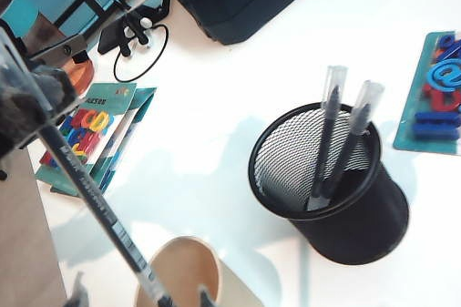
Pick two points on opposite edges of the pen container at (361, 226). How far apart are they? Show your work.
Real span ≈ 12.7 cm
Edge pixels: (271, 125), (402, 236)
Apparent span = sqrt((402 - 271)^2 + (236 - 125)^2) = 172 px
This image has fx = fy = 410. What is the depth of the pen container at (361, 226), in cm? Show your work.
Depth = focal length * real span / apparent span = 410 * 12.7 / 172 = 30.3 cm
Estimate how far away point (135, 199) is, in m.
0.513
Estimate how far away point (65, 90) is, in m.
0.150
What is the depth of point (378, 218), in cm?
28.1
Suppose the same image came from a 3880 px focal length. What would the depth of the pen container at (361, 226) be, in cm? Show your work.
Depth = focal length * real span / apparent span = 3880 * 12.7 / 172 = 286.5 cm
